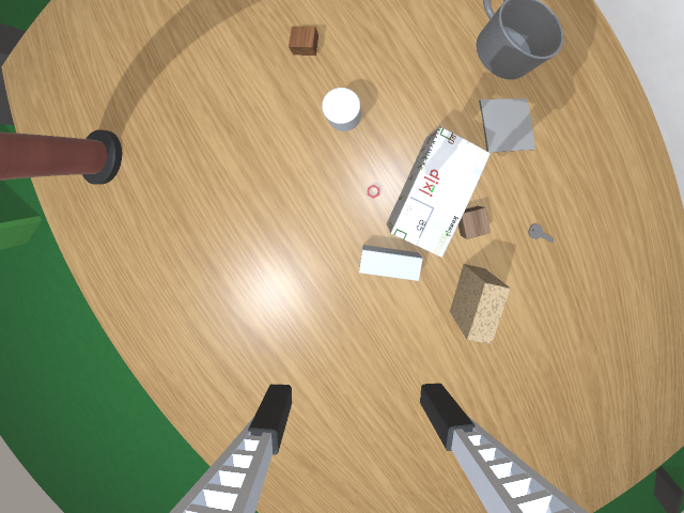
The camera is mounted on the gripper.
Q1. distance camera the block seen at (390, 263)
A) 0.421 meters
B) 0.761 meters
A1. A)

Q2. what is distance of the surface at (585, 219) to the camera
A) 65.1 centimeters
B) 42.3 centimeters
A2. B)

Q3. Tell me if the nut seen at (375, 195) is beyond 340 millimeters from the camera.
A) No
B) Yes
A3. B)

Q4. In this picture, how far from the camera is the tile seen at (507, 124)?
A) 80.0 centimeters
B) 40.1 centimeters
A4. B)

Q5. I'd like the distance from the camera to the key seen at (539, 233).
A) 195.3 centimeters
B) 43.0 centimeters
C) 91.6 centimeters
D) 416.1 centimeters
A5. B)

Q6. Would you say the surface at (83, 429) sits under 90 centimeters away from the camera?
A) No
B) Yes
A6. A)

